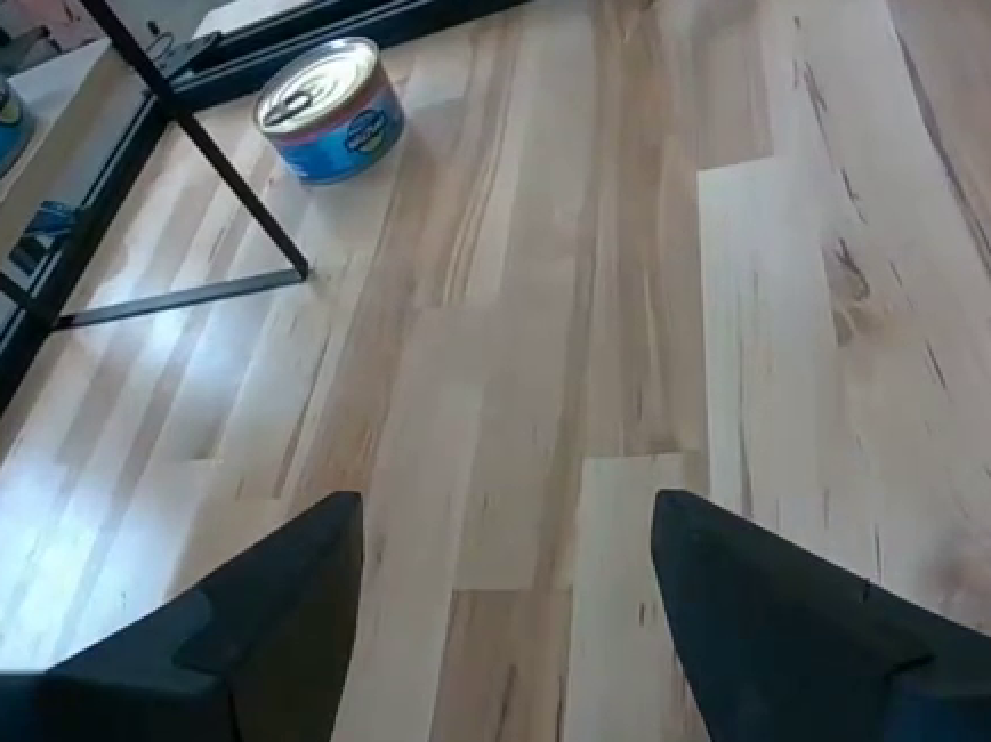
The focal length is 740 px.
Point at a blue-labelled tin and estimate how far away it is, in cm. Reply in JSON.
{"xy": [332, 117], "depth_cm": 41.3}
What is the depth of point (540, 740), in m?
0.220
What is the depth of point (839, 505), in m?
0.224
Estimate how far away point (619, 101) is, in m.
0.380
